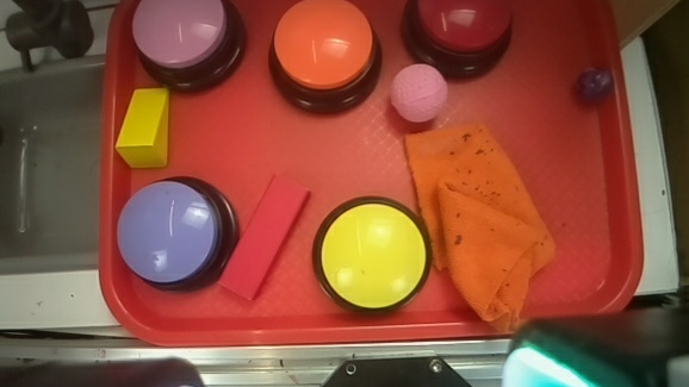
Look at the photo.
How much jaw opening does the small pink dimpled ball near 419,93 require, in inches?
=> 1.6 inches.
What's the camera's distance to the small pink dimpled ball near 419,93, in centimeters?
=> 27.5 centimeters.
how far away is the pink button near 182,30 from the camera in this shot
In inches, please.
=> 10.7 inches.
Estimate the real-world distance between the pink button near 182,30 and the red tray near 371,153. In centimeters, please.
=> 16.2 centimeters.
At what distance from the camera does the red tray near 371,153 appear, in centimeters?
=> 29.7 centimeters.
